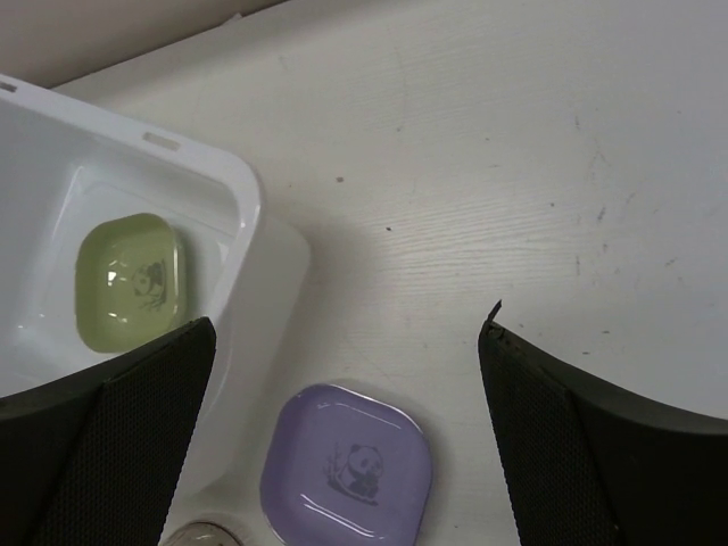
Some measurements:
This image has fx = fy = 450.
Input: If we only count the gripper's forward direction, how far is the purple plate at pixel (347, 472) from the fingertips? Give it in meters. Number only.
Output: 0.036
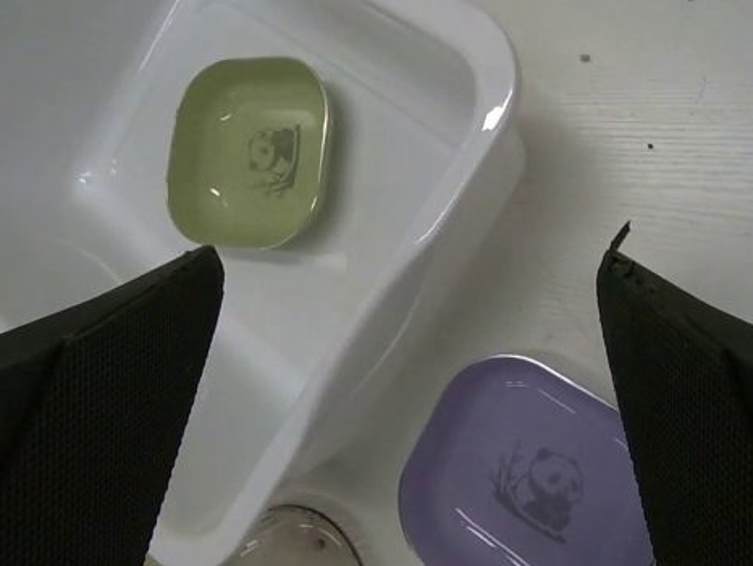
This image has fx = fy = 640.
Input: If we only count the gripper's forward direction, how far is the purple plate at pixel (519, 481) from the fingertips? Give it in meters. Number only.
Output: 0.027
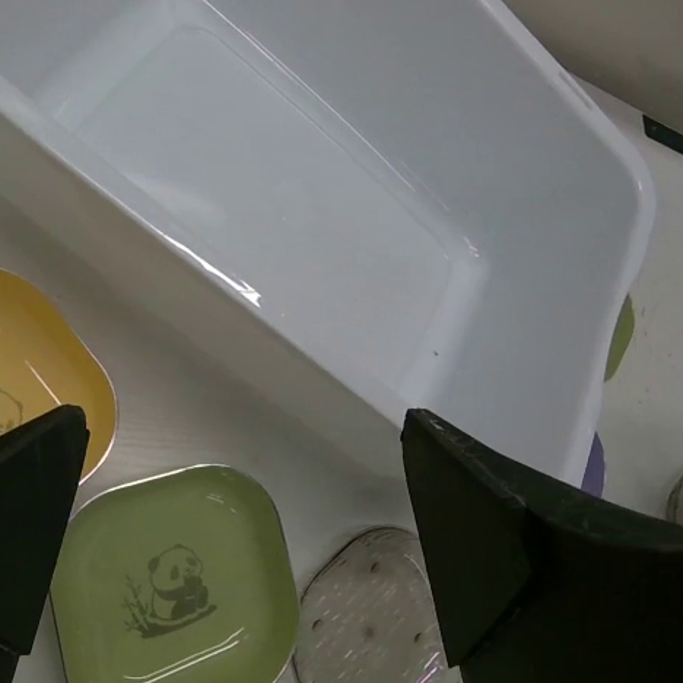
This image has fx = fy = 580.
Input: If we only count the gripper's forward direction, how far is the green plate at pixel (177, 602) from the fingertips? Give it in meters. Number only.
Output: 0.026
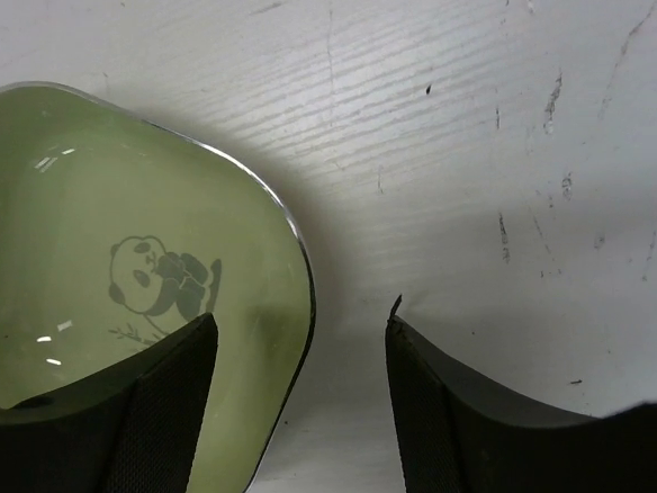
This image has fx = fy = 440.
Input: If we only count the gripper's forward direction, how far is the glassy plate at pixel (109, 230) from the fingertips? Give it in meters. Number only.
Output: 0.047
